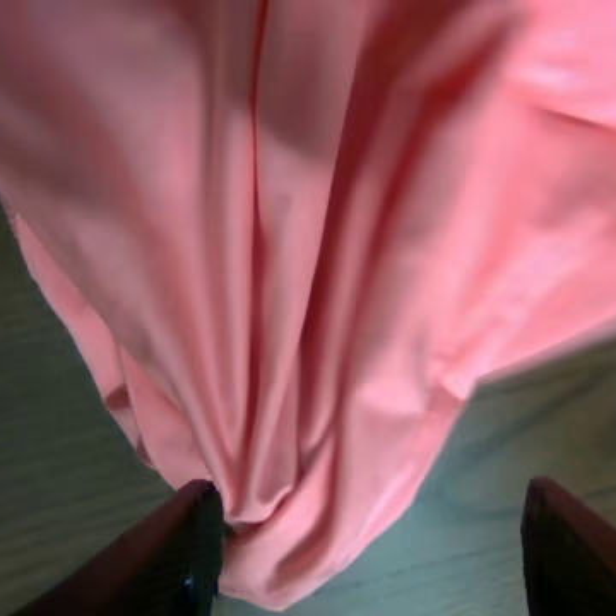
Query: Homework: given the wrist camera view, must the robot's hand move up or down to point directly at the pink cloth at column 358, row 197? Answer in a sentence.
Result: Move the hand up.
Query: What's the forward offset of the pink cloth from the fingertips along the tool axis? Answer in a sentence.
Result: The pink cloth is 9.1cm ahead.
